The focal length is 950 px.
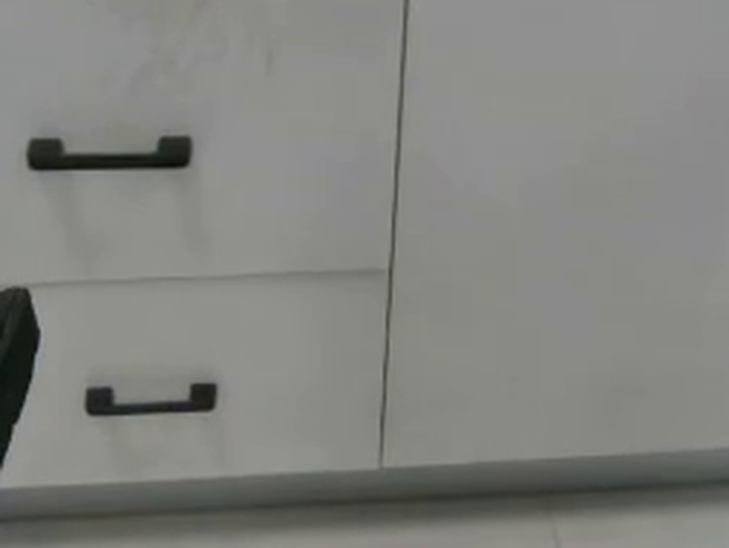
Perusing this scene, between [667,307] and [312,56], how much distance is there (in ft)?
1.122

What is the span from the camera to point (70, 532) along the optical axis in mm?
852

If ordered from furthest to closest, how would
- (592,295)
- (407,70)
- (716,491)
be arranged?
1. (716,491)
2. (592,295)
3. (407,70)

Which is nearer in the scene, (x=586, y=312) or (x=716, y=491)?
(x=586, y=312)

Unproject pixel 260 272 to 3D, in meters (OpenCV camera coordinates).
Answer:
(-0.076, 0.000, 0.679)

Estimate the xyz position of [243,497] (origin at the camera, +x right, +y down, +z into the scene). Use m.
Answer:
(-0.116, 0.211, 0.878)

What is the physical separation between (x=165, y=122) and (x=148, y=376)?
21.1 cm

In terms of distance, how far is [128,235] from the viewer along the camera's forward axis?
0.649 m

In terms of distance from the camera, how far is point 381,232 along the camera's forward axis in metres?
0.672

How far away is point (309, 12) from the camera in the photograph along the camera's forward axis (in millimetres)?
580

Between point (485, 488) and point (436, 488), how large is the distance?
0.050m

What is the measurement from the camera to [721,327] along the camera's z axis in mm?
760

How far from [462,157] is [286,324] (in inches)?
7.08

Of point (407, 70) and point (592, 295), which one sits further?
point (592, 295)

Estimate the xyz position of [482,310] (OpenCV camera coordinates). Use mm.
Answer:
(87, 28, 722)

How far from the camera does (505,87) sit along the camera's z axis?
0.622 m

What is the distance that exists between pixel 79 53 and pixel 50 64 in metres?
0.019

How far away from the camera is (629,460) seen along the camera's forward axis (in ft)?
2.972

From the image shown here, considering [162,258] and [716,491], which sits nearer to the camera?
[162,258]

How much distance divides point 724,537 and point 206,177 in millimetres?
603

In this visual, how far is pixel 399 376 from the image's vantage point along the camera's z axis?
2.466ft

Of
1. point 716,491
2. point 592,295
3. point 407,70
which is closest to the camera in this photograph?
point 407,70

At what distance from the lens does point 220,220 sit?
2.138ft
